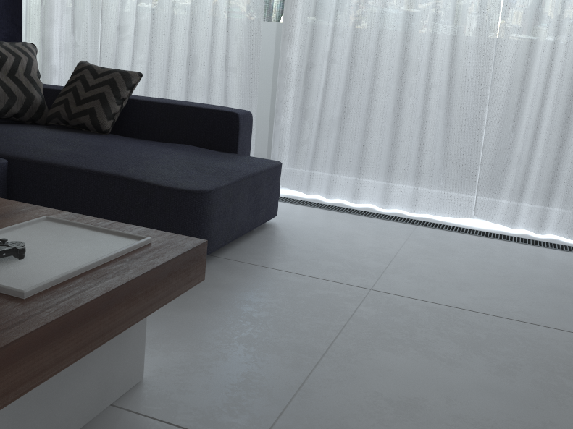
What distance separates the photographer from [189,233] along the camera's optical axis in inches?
91.6

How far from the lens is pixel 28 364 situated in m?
1.01

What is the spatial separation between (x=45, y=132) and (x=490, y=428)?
7.57 ft

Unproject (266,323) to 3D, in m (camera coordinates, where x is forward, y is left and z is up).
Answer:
(1.95, 0.06, -0.32)

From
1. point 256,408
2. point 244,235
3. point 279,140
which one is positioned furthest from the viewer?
point 279,140

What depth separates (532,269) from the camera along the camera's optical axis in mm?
2722

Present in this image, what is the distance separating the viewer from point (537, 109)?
3.15m

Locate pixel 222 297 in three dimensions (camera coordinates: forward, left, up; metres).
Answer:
(2.11, 0.21, -0.27)

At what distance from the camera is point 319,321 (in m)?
2.00

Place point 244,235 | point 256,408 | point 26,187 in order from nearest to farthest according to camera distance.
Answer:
1. point 256,408
2. point 26,187
3. point 244,235

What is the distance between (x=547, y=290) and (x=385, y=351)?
3.16ft

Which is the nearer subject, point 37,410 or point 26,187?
point 37,410

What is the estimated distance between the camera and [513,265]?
108 inches

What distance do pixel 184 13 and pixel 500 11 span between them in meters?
1.83

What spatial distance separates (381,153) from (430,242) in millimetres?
716

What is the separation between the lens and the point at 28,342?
3.28 ft

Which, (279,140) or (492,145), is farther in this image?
(279,140)

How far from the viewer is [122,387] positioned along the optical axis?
1.48m

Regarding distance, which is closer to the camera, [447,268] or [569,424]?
[569,424]

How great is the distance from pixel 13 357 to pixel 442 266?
197 cm

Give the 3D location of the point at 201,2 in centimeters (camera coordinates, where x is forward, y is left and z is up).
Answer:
(371, 51, 126)

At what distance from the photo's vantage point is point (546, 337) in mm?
2042

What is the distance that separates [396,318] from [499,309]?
41 cm
